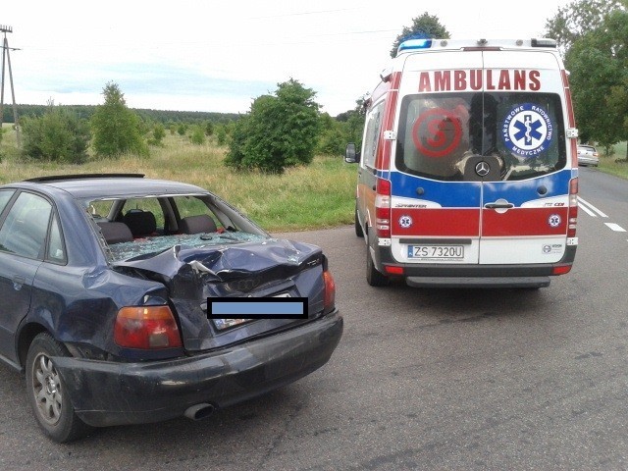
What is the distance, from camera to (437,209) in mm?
5754

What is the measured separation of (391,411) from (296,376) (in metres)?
0.70

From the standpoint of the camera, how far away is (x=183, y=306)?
319 centimetres

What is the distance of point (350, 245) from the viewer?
396 inches

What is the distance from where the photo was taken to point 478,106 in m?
5.70

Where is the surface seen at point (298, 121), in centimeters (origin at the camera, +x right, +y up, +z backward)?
(-86, 648, -3403)

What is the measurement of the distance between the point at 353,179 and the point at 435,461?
52.5ft

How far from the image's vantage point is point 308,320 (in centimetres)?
375

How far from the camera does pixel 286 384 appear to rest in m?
3.57

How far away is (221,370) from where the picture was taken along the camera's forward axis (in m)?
3.16

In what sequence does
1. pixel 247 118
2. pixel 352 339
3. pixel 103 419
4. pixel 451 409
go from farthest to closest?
pixel 247 118 → pixel 352 339 → pixel 451 409 → pixel 103 419

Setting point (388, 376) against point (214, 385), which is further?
point (388, 376)

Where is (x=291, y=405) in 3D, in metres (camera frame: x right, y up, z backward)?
(-0.15, -1.13, -3.98)

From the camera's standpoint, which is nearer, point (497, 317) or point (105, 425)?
point (105, 425)

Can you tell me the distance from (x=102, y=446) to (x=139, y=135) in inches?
2133

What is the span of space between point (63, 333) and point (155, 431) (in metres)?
0.85

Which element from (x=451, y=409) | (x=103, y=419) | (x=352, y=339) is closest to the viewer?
(x=103, y=419)

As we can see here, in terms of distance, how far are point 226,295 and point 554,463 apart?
198 centimetres

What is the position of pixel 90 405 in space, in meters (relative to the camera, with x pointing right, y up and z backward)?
(-1.17, -0.89, -3.14)

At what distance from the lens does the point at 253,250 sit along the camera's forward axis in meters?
3.60

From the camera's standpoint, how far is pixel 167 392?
3.04m

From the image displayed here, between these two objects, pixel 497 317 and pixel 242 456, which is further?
pixel 497 317

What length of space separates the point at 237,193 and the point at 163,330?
1569cm
